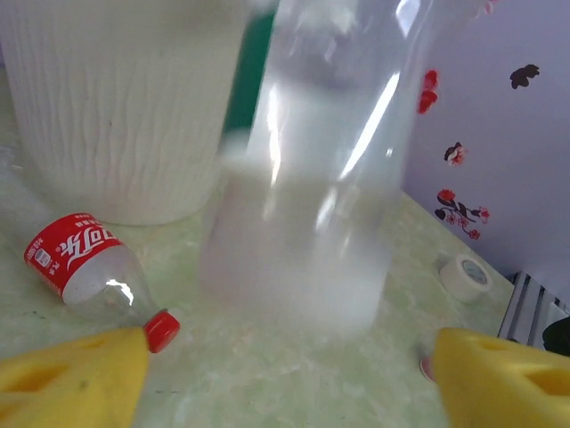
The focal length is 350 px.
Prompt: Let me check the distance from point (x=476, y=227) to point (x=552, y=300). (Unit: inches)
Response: 7.0 in

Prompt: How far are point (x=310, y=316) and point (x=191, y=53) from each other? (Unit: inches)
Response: 11.2 in

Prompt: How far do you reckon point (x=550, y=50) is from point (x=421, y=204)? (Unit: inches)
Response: 13.2 in

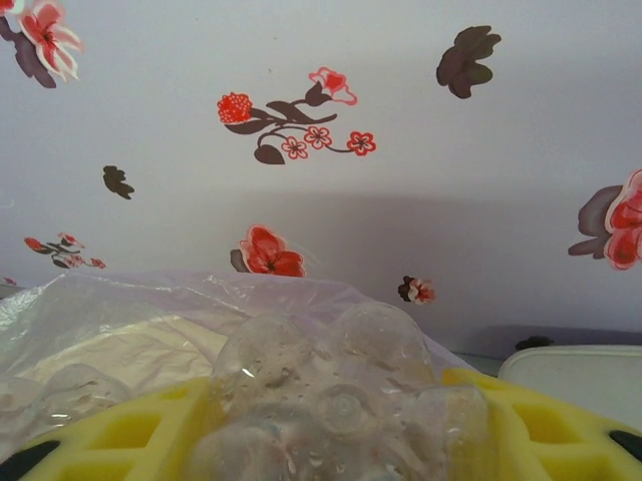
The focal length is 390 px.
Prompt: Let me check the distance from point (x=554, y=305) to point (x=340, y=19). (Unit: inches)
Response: 12.3 in

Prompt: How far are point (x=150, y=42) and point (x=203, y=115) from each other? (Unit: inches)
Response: 2.3 in

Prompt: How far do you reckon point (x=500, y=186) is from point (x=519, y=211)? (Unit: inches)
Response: 1.1 in

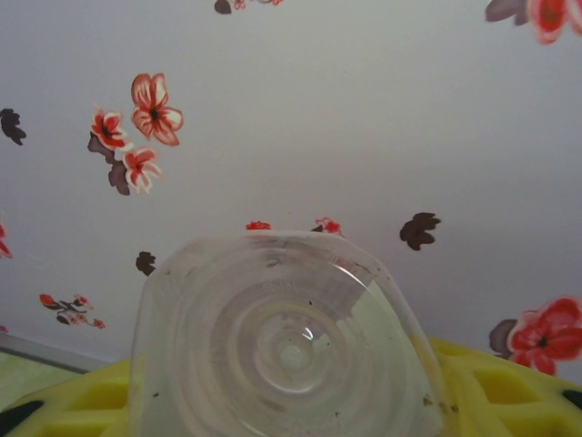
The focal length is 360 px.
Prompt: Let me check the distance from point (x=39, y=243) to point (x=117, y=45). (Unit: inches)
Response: 12.7 in

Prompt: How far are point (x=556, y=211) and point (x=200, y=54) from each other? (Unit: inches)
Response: 12.9 in

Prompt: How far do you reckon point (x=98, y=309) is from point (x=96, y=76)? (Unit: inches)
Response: 13.6 in

